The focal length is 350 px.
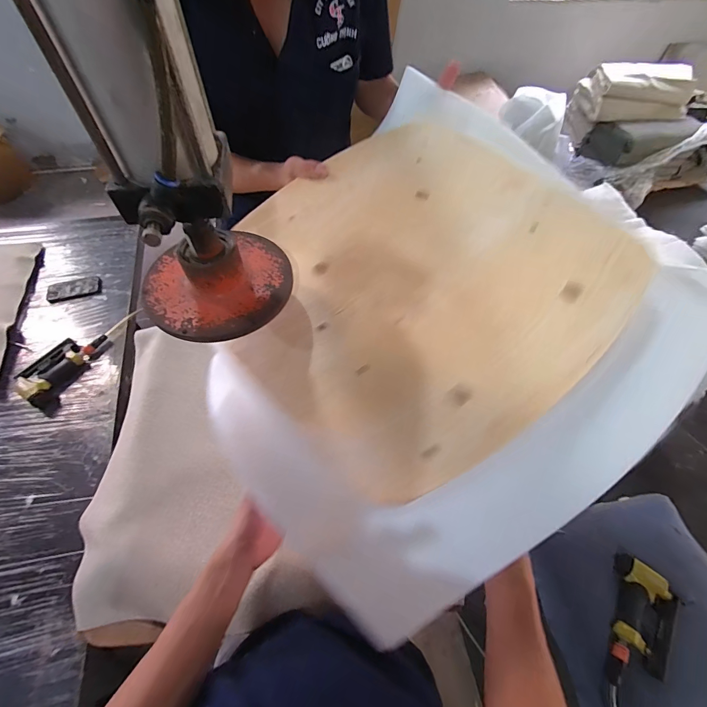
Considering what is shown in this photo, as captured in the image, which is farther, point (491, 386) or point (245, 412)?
point (245, 412)

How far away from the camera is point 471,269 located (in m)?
0.383

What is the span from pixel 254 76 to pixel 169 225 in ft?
1.576

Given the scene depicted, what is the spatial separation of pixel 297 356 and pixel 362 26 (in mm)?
592

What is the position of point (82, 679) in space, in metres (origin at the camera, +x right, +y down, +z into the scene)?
(-0.547, 0.657, 0.700)

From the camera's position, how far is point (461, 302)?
1.204ft

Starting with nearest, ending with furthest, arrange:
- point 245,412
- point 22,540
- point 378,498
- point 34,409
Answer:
point 378,498 < point 245,412 < point 22,540 < point 34,409

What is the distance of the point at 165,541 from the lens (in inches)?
22.82

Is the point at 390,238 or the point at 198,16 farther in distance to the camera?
the point at 198,16

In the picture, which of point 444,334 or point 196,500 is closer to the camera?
point 444,334

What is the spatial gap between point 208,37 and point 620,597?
1.351 meters

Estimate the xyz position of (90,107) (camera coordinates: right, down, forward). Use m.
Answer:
(-0.150, -0.140, 0.197)

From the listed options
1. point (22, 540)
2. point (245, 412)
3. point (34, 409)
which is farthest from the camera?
point (34, 409)

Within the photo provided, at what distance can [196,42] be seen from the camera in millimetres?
484

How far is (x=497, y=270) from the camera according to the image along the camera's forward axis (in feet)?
1.246

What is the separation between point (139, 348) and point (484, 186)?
2.496ft

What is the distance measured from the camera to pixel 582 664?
2.632 ft

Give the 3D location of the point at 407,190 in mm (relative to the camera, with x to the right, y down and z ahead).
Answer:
(73, -217, 461)

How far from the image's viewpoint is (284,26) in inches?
21.31

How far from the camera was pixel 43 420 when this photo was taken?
1000 mm

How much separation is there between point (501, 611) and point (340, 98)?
85.0 cm

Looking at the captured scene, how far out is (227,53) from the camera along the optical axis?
0.516 metres

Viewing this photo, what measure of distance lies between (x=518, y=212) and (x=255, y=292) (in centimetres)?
32.9
